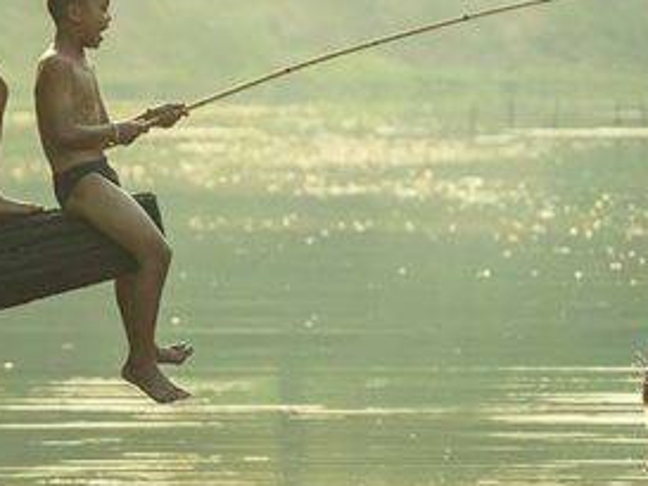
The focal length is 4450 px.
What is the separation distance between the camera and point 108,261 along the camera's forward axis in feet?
62.3

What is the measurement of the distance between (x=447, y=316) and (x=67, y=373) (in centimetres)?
962

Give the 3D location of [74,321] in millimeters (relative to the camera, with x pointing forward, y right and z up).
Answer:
(51840, -2902, -912)

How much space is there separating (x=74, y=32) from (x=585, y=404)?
63.8 ft

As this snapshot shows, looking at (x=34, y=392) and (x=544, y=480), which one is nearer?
(x=544, y=480)

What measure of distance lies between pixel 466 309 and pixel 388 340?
18.4ft

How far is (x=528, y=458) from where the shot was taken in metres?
32.8

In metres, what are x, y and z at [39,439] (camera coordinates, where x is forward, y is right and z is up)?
(34.77, -2.22, -1.54)

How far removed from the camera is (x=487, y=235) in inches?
2815

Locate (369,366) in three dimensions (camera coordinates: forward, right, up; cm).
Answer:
(4371, 44, -121)

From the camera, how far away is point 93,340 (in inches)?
1906

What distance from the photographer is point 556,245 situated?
6806 cm

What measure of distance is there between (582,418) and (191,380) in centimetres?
590

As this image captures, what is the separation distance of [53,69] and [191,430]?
670 inches

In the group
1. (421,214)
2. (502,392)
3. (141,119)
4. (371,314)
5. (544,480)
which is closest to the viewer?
(141,119)

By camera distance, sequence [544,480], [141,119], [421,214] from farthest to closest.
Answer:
[421,214] > [544,480] > [141,119]

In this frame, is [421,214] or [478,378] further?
[421,214]

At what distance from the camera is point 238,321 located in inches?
1979

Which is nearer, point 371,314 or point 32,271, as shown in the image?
point 32,271

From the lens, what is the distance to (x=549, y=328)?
4909 centimetres

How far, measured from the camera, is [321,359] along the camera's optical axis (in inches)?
1754

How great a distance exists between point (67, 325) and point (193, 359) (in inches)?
276

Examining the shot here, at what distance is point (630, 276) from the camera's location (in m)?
59.5
